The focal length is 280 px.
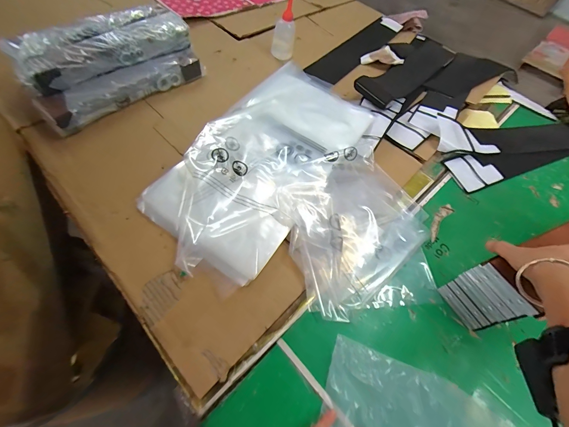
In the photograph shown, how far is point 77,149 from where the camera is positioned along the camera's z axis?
53.4 cm

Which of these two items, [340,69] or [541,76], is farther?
[541,76]

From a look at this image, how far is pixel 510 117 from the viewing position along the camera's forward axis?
0.79m

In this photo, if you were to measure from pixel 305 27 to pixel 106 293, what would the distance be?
0.95 meters

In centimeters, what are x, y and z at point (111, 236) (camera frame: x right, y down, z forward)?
(-30.1, 4.0, 47.4)

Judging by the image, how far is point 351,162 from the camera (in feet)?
1.95

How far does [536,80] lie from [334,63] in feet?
5.87

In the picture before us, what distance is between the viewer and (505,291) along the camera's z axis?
1.317 ft

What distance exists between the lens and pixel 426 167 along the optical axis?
0.66 m

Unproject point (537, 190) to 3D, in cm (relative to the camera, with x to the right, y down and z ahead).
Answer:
(59.0, -5.4, 65.9)

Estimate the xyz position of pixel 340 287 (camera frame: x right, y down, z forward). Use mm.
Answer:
(96, 126, 479)

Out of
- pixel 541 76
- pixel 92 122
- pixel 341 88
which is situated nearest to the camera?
pixel 92 122

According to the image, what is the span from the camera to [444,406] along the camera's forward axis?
0.41 m

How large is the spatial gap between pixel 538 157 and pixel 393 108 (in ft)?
1.26

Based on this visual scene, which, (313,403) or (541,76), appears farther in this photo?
(541,76)

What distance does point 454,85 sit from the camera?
0.76 metres

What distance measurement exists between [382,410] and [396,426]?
0.99 inches

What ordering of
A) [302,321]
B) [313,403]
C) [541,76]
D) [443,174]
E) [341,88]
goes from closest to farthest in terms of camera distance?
[313,403] < [302,321] < [443,174] < [341,88] < [541,76]

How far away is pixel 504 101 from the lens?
82.0cm

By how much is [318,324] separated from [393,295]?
14.6 cm

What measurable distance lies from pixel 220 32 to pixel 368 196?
0.63 metres

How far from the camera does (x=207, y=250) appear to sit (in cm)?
46.6
